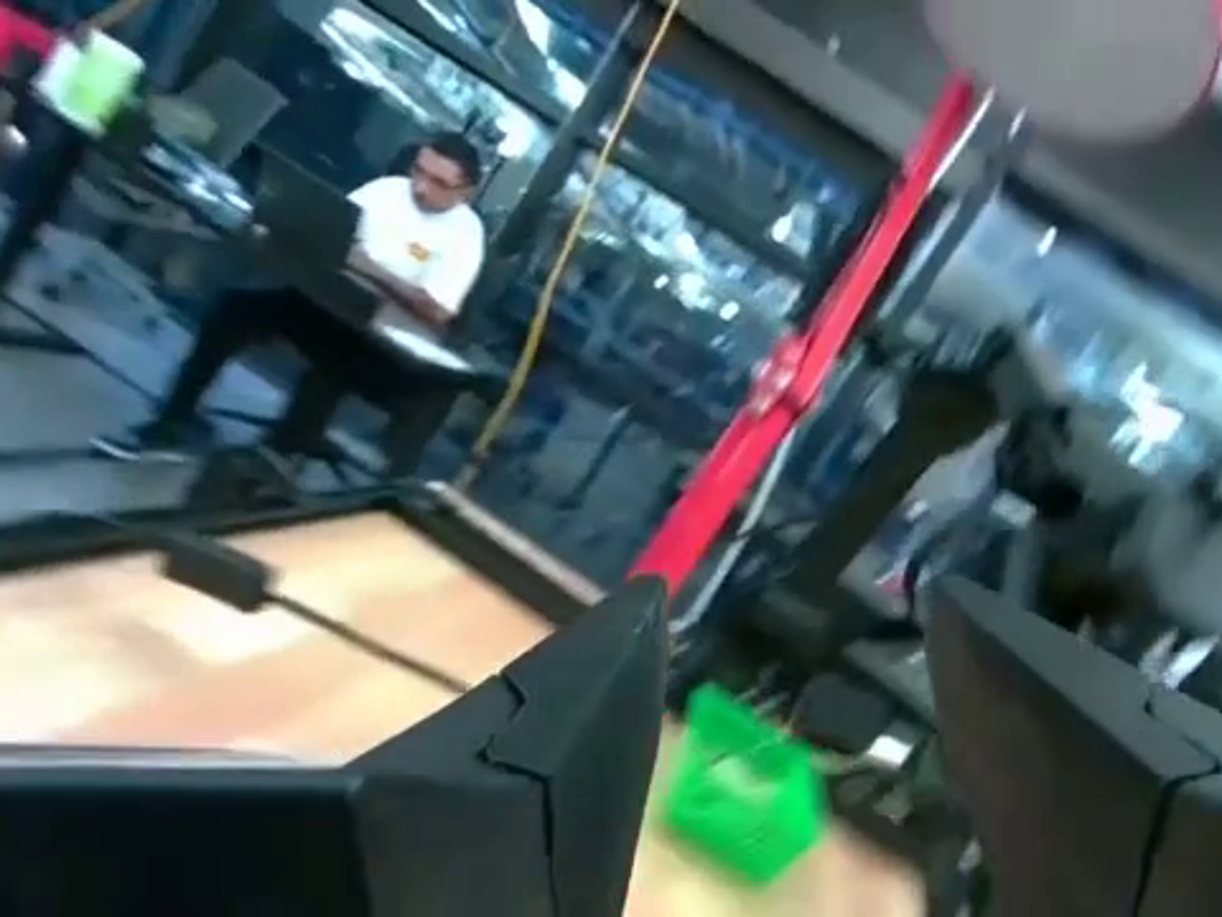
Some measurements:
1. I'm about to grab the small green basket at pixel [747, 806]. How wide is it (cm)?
Just about 12 centimetres.
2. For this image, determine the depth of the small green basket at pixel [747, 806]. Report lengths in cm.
That's 57 centimetres.
